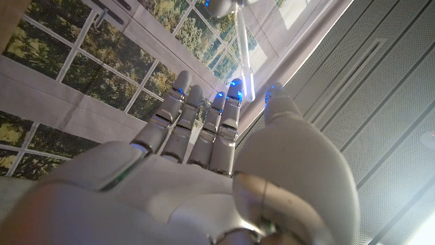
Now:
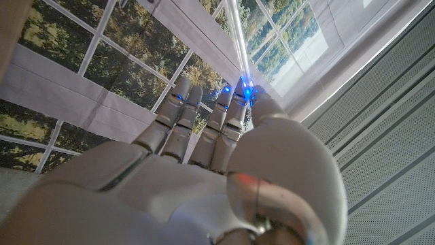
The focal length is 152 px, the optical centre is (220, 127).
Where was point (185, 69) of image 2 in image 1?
[153, 75]
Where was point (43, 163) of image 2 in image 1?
[15, 166]
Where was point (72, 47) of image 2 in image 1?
[52, 58]
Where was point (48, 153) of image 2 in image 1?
[21, 155]
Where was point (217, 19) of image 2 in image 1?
[176, 36]
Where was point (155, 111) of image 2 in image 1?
[128, 112]
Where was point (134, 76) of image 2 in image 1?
[108, 81]
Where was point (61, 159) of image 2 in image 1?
[34, 161]
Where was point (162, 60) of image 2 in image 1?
[133, 68]
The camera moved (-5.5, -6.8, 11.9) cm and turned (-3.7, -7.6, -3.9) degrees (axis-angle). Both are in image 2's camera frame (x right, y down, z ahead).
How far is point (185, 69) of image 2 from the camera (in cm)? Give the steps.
In image 1: (153, 75)
Lens distortion: small
With the camera's turn undone = (153, 75) rotated by (3.7, 7.6, 3.9) degrees = (178, 63)
Parallax in x = 178 − 185 = -7 px, too small to triangulate
Depth ≈ 47.0 cm
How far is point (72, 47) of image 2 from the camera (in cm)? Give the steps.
In image 1: (52, 58)
Lens distortion: small, but non-square pixels can throw off triangulation
Depth ≈ 36.5 cm
